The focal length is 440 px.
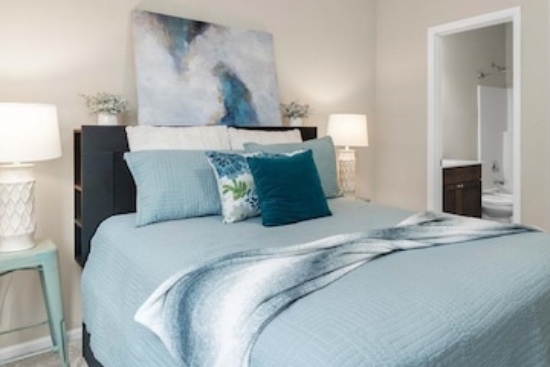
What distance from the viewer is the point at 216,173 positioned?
7.59 ft

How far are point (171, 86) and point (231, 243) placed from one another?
1476 mm

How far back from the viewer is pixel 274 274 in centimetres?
127

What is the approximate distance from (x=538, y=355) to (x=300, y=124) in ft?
8.33

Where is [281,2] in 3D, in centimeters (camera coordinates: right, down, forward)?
(6, -146, 343)

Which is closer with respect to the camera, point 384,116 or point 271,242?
point 271,242

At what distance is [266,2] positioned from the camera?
3352mm

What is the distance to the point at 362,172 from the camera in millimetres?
4086

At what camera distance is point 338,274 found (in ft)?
4.25

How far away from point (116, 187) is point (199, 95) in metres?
0.81

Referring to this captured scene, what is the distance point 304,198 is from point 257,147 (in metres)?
0.55

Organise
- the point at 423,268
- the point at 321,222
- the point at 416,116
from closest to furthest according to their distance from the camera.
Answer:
the point at 423,268 < the point at 321,222 < the point at 416,116

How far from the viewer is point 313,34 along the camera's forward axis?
3.64 meters

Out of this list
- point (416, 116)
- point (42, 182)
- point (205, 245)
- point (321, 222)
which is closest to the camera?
point (205, 245)

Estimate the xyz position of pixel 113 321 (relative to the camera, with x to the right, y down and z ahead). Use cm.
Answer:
(-60, 52, 191)

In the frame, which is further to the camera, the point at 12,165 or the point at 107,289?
the point at 12,165

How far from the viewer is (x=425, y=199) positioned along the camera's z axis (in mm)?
3719

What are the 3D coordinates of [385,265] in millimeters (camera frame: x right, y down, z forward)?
(358, 257, 1391)

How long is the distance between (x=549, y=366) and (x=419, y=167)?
2.66 metres

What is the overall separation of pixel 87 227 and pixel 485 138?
13.5ft

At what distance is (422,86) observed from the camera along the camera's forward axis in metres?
3.63

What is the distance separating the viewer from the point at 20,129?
217 centimetres

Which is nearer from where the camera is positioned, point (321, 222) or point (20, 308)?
point (321, 222)
